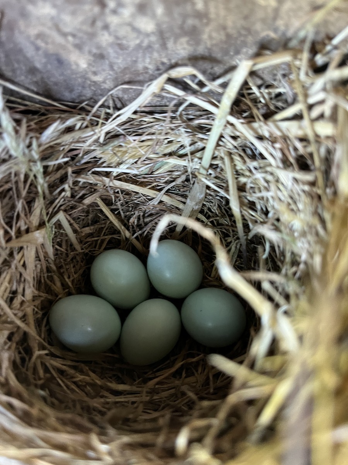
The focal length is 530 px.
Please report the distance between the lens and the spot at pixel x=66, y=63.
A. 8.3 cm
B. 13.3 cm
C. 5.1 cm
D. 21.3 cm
B

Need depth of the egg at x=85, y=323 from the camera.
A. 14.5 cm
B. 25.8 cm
A

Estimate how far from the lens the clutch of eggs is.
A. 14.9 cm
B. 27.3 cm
A

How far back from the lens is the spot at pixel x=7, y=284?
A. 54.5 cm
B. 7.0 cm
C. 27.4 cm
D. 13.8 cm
D

